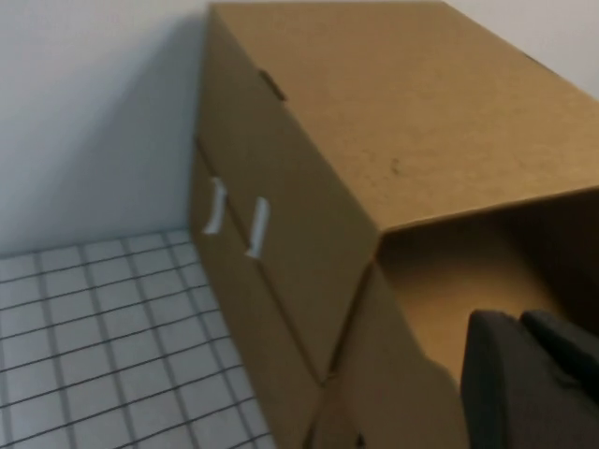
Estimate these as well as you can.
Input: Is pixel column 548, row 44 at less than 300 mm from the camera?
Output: no
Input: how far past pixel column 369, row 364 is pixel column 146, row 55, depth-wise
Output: approx. 240 mm
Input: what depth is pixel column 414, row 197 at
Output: approx. 344 mm
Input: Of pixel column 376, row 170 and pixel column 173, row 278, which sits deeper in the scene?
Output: pixel column 173, row 278
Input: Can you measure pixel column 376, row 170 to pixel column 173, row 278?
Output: approx. 397 mm
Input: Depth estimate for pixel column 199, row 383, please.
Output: approx. 579 mm
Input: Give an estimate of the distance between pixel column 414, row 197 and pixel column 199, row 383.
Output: approx. 339 mm
